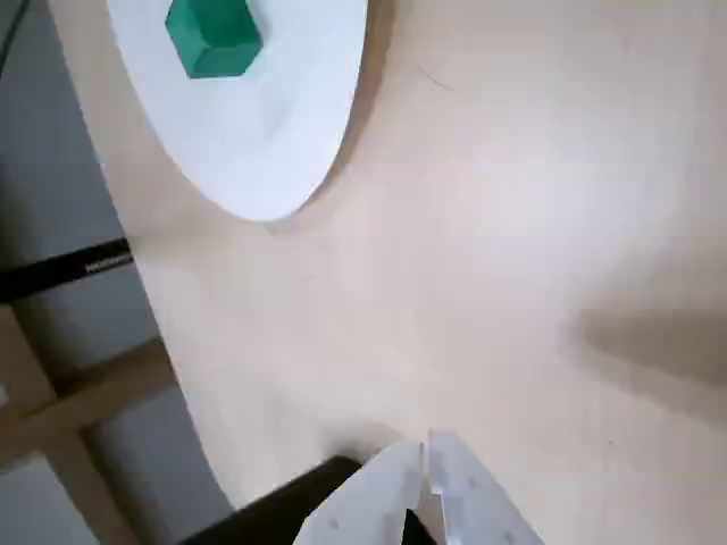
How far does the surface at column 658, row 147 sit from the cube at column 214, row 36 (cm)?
11.8 centimetres
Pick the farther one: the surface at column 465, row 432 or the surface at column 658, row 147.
the surface at column 465, row 432
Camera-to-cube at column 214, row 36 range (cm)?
11.9 centimetres
